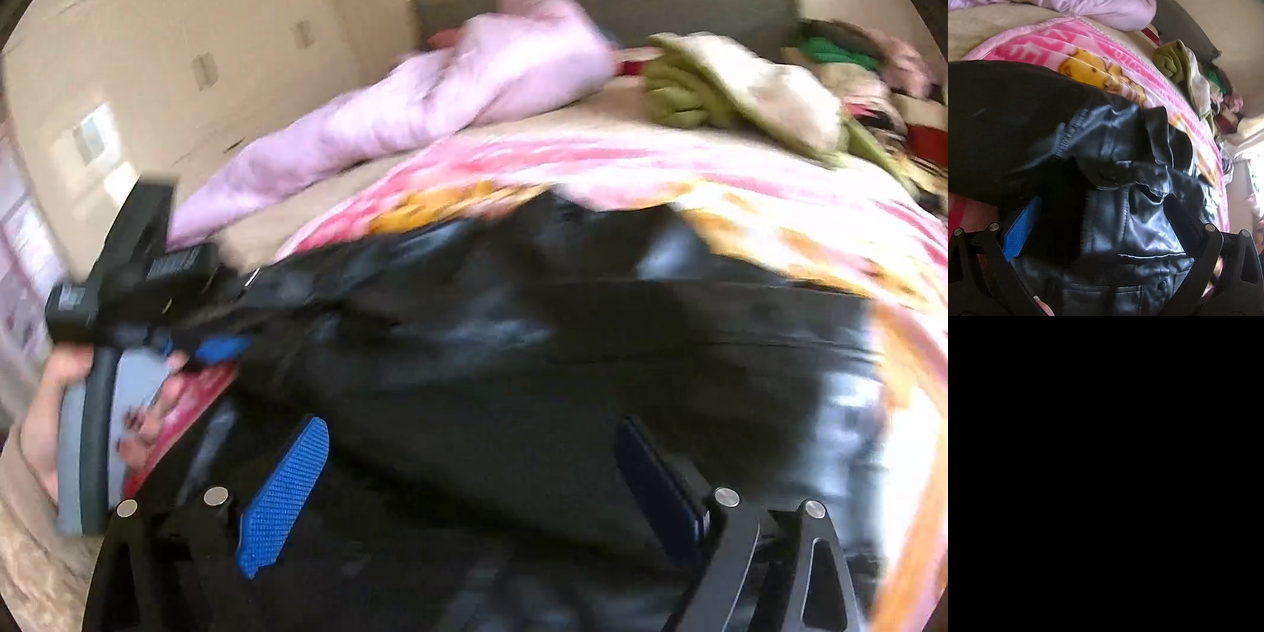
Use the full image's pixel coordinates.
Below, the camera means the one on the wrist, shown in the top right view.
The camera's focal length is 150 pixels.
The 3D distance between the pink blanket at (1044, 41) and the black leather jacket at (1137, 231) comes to 12.8 inches.
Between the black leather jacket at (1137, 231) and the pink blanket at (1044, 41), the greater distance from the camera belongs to the pink blanket.
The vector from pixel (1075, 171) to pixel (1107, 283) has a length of 5.2 inches.
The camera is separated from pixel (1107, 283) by 4.9 inches.
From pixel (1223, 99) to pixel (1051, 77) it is 73.3 inches.
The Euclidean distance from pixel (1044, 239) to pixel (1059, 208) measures 1.3 inches.
